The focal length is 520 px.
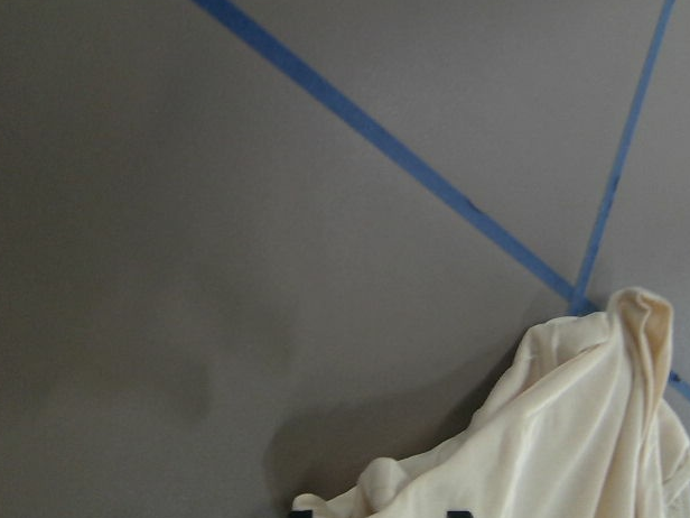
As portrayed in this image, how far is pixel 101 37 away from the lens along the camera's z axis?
0.171m

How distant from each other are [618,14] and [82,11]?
31.2 cm

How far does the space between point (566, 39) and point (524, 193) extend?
9.9 centimetres

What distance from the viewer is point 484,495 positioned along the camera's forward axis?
0.225 meters

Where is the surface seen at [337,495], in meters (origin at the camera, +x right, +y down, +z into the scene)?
(-0.003, 0.098, 0.216)

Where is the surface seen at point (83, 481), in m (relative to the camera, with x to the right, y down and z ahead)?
(-0.084, 0.072, 0.167)

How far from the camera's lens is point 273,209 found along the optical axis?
0.201 m

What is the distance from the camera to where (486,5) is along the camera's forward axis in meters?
0.264

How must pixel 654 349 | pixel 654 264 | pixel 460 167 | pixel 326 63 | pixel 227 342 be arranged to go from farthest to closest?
pixel 654 264 > pixel 654 349 > pixel 460 167 > pixel 326 63 > pixel 227 342

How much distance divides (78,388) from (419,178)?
0.521ft

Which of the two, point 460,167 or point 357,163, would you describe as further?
point 460,167

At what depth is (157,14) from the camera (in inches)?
7.09

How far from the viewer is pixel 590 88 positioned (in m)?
0.310

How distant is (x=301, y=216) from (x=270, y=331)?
4.6cm

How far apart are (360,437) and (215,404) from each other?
0.067 m

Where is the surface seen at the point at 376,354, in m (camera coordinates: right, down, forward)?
(0.014, 0.041, 0.225)

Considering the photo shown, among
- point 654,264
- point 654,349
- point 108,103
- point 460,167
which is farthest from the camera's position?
point 654,264

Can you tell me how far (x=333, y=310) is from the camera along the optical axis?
21.4 cm

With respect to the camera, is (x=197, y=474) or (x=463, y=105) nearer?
(x=197, y=474)

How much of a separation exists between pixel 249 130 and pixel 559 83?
191 mm

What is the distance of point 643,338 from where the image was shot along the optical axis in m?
0.299

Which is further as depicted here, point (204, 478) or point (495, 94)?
point (495, 94)

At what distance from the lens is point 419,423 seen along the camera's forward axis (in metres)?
0.239
